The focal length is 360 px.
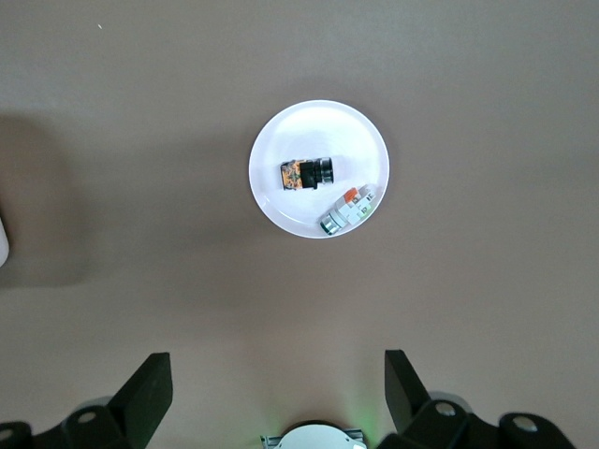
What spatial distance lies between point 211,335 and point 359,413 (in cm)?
30.6

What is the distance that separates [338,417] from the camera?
2.142ft

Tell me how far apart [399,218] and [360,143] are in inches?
4.82

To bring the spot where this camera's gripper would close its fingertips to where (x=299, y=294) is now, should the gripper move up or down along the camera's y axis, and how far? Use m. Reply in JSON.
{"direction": "down", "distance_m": 0.046}

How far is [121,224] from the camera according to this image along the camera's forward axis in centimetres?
52.3

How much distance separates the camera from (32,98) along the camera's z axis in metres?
0.46

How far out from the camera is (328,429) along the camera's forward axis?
64.8 centimetres

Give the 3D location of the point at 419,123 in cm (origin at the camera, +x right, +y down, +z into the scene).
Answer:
(15.4, -13.3, 47.1)

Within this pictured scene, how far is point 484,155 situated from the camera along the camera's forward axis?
1.589 feet

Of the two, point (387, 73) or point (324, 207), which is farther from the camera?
point (324, 207)

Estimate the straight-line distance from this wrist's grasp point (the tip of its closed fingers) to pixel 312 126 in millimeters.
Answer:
360

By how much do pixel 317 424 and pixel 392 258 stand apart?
1.150ft

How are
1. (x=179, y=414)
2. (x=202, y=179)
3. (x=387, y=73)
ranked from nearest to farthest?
(x=387, y=73) → (x=202, y=179) → (x=179, y=414)

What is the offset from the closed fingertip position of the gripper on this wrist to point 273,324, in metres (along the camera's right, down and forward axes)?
(-0.034, 0.098, 0.417)

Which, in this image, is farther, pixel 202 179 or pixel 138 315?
pixel 138 315

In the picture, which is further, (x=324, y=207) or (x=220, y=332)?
(x=220, y=332)

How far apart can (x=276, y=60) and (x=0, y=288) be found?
1.790 ft

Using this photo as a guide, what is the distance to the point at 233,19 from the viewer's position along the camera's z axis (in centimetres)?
42.9

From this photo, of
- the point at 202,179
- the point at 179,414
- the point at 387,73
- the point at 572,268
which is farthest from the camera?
the point at 179,414

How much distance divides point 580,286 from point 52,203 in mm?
798

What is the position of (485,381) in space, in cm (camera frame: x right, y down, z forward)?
(31.9, 27.0, 62.2)

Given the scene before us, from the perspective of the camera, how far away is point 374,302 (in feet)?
1.86

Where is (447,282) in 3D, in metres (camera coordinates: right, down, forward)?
(0.224, 0.086, 0.553)

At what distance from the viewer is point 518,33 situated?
1.418 ft

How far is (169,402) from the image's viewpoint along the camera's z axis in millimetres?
145

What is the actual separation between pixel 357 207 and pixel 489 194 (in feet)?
0.64

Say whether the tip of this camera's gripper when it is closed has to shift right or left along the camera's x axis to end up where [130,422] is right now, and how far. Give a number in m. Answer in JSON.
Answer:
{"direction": "left", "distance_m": 0.044}
